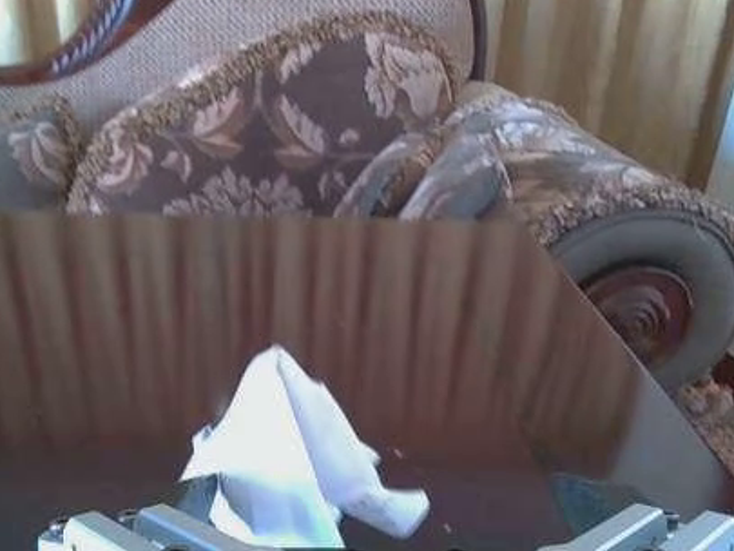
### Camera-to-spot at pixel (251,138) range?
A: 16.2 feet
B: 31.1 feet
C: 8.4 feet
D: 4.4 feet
D

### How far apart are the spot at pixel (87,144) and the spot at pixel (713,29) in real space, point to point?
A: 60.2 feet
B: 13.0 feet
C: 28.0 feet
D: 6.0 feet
D

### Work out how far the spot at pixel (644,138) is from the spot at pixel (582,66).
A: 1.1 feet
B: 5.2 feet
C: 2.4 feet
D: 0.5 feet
A

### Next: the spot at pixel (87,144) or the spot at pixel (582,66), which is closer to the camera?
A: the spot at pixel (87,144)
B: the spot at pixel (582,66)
A

